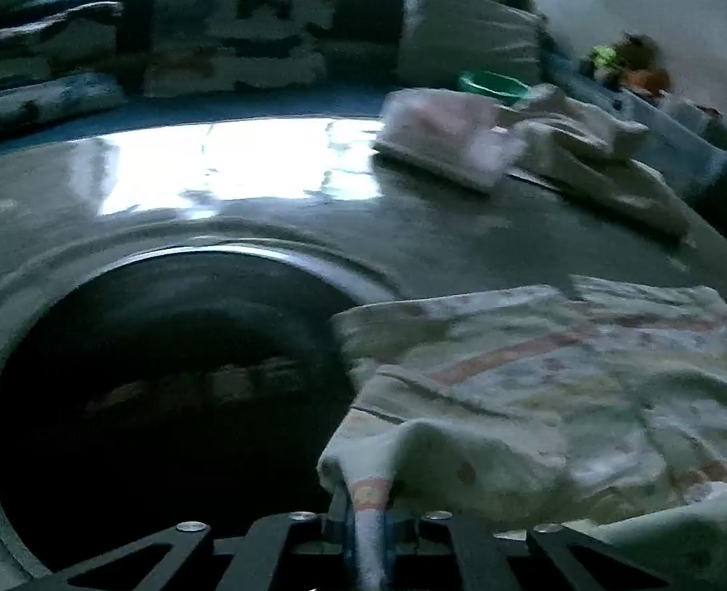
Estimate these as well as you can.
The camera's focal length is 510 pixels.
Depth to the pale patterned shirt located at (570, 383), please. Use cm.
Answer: 26.5 cm
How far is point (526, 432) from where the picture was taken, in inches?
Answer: 9.2 in
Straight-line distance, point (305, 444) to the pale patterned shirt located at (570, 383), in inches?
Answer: 5.9 in
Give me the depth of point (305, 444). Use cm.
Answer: 22.4 cm
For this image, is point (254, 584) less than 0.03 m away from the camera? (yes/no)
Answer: no
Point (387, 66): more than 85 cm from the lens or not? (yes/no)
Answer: yes
